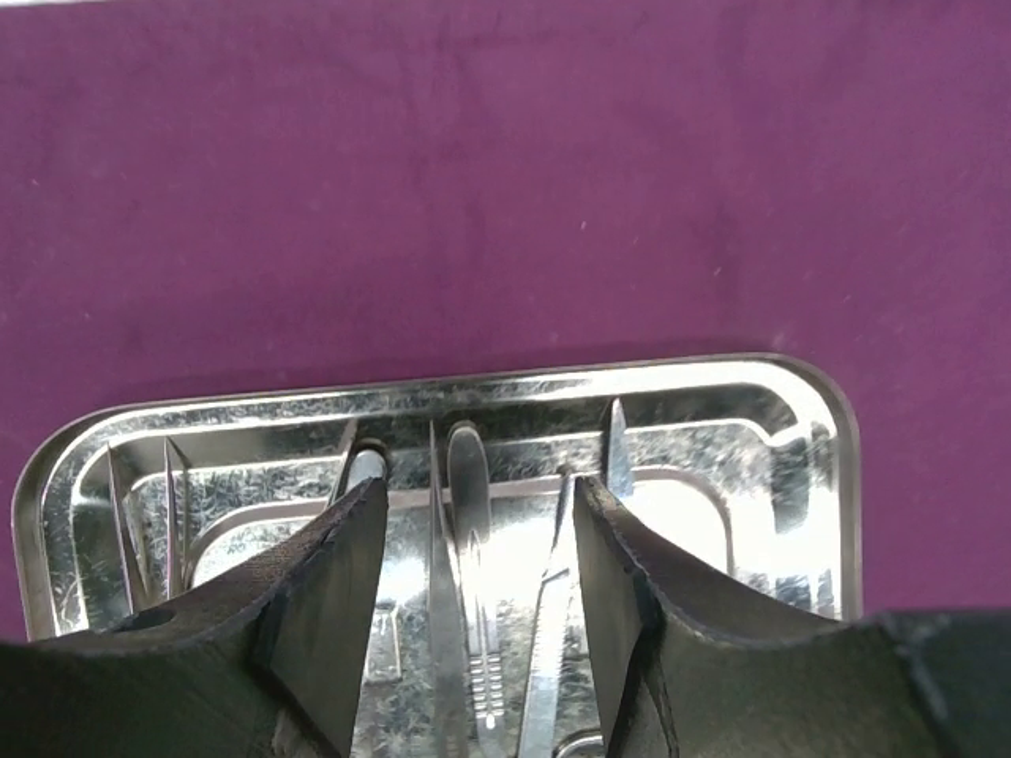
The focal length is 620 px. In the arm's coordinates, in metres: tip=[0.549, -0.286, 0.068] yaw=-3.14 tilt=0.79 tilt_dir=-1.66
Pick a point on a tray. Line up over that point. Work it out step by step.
Tray: at (743, 441)
Where the gripper would land: (474, 456)
Gap right in the picture ~ 0.086 m
Gap up in the picture ~ 0.004 m
Picture right, in the arm's axes = (cos(yaw), sin(yaw)) = (cos(-3.14), sin(-3.14)) = (-1.000, -0.002)
Picture up, in the arm's axes = (-sin(yaw), cos(yaw)) = (0.002, -1.000)
Move = gap right * picture right + gap up * picture up = 0.086 * (-1.000, -0.002) + 0.004 * (0.002, -1.000) = (-0.086, -0.004) m
Goal = tip + move = (0.549, -0.286) + (-0.086, -0.004) = (0.463, -0.290) m
Length of the move = sqrt((-0.086)**2 + (-0.004)**2) = 0.086 m
Lined up to begin with (within 0.02 m)? 0.086 >= 0.02, so no
